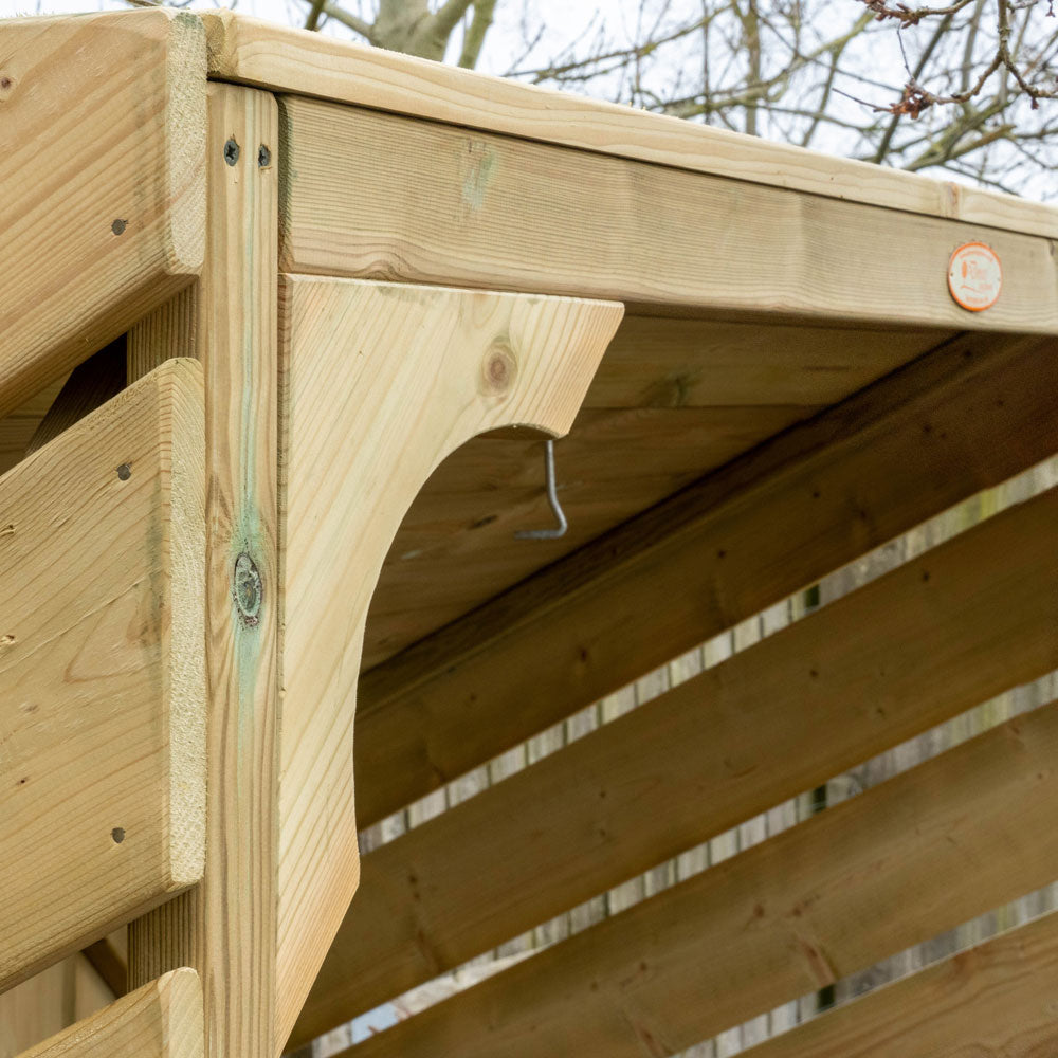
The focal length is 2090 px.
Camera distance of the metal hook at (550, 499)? 1.378 m
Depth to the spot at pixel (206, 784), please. 1.108 m
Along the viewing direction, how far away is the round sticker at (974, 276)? 1.614 m
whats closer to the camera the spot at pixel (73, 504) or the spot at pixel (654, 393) the spot at pixel (73, 504)
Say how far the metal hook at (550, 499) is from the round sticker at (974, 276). 0.442 m
